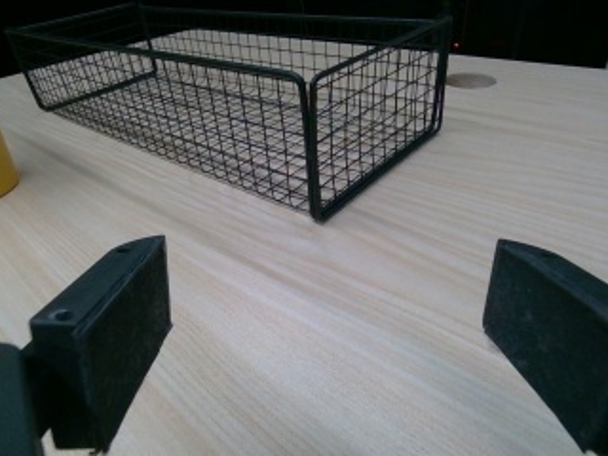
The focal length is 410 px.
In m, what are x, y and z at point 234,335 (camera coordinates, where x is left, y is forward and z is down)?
(0.028, 0.166, 0.044)

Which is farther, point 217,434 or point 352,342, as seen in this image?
point 352,342

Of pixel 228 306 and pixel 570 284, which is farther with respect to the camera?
pixel 228 306

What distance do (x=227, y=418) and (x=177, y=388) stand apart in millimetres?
23

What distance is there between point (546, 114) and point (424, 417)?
27.9 cm

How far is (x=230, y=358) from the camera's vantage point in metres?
0.157

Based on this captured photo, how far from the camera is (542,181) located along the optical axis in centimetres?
24.6

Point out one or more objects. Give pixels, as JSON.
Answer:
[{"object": "basket", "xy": [265, 86]}]

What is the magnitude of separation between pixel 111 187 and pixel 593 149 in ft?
1.046

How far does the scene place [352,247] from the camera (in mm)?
206

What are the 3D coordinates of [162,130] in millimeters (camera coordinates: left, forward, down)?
(122, 349, -84)

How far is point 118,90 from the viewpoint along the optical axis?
17.76 inches

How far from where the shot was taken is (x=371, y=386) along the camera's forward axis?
5.69 inches

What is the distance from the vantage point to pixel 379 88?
40.5cm

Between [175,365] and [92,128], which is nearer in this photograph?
[175,365]

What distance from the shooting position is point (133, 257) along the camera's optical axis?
2.86 inches

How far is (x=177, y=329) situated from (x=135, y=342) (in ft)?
0.350

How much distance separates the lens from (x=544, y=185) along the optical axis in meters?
0.242
